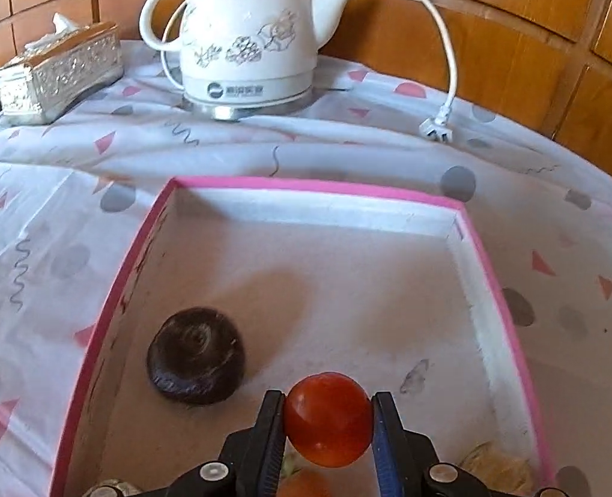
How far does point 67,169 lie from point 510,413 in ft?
1.20

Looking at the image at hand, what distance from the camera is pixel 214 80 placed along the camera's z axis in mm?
337

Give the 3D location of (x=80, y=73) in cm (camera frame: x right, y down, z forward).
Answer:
(-30.9, -25.4, 39.9)

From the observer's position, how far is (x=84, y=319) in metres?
0.18

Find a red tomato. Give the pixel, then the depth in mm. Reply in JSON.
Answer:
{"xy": [328, 424], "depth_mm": 96}

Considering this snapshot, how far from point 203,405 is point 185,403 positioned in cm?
1.2

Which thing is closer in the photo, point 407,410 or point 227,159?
point 407,410

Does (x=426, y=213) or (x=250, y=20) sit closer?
(x=426, y=213)

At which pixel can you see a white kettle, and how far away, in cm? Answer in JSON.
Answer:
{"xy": [248, 49], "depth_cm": 31.3}

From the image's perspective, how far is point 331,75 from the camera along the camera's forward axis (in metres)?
0.43

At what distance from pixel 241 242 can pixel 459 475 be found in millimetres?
180

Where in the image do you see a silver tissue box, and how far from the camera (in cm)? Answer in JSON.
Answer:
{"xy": [59, 70], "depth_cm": 36.4}

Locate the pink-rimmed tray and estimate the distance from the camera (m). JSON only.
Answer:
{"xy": [505, 319], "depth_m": 0.160}

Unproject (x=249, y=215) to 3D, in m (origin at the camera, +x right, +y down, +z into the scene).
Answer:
(-0.036, -0.021, 0.235)

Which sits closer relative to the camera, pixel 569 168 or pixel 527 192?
pixel 527 192

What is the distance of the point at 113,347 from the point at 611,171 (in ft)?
1.82

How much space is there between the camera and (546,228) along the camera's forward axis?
0.28 m

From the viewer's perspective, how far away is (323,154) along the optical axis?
28.3 cm

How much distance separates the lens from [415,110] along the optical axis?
0.41 metres

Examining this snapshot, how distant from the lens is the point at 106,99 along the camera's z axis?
0.41 meters

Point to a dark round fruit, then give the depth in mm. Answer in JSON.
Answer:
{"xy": [197, 355], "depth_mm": 140}

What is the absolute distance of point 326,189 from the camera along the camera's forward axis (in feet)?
0.75
